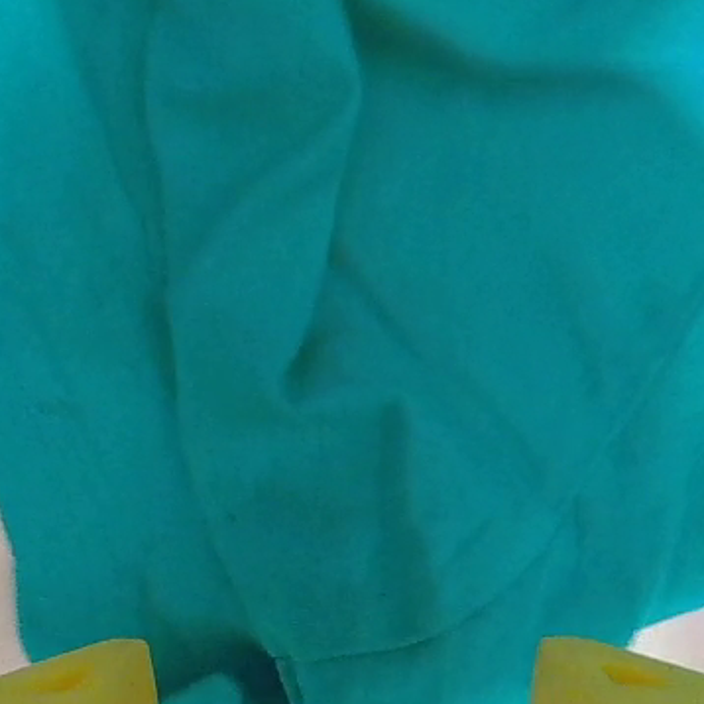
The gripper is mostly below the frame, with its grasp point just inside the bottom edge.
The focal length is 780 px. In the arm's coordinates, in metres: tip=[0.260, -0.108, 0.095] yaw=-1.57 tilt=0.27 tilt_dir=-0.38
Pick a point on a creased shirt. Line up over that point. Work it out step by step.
Creased shirt: pixel (449, 311)
Spot straight below the gripper: (307, 491)
Offset right in the picture ≈ 0.030 m
Offset up in the picture ≈ 0.037 m
Picture right, in the arm's axes = (cos(yaw), sin(yaw)) = (cos(-1.57), sin(-1.57)) = (0.001, -1.000)
Picture up, in the arm's axes = (-sin(yaw), cos(yaw)) = (1.000, 0.001)
Move = offset right × picture right + offset up × picture up = 0.030 × (0.001, -1.000) + 0.037 × (1.000, 0.001) = (0.037, -0.030) m
Goal = tip + move = (0.260, -0.108) + (0.037, -0.030) = (0.297, -0.138) m
Distance to move = √(0.037² + (-0.030)²) = 0.048 m
Already lined up (within 0.02 m)? 0.048 ≥ 0.02, so no
